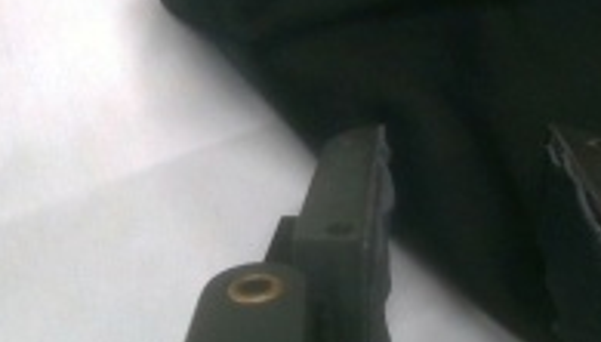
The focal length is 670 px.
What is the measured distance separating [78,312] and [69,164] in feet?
0.076

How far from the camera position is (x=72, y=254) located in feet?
0.350

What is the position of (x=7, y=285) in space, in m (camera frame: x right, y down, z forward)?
(-0.041, 0.016, 0.104)

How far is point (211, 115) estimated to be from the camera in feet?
0.384

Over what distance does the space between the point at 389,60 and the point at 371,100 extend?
1.1cm

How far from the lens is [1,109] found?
0.113 metres

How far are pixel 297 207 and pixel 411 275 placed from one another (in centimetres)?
2.4

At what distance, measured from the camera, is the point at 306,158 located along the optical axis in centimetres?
10.3

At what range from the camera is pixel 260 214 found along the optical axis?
0.112m

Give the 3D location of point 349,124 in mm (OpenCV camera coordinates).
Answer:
(8, -7, 103)

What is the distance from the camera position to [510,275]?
98mm

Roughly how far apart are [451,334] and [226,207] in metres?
0.042

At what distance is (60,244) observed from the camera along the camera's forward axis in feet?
0.351

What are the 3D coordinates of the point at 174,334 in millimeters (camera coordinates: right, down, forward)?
(-18, 24, 104)

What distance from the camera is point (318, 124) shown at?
10.2 cm

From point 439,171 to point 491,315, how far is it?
0.076ft

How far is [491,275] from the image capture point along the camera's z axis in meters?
0.097
